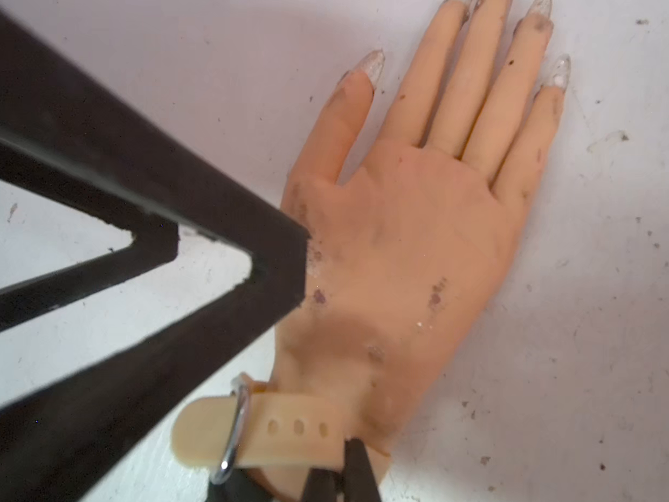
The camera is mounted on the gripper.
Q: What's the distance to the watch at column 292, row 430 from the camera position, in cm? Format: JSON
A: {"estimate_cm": 8.7}
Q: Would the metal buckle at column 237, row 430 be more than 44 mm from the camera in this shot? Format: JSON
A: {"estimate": true}
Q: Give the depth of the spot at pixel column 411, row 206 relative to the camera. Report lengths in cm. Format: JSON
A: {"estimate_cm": 13.0}
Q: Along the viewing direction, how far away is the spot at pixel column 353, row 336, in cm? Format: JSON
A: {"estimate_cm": 11.7}
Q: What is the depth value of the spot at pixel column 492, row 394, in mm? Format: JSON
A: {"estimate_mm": 141}
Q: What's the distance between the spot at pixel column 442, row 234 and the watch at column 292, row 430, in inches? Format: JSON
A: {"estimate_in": 3.0}
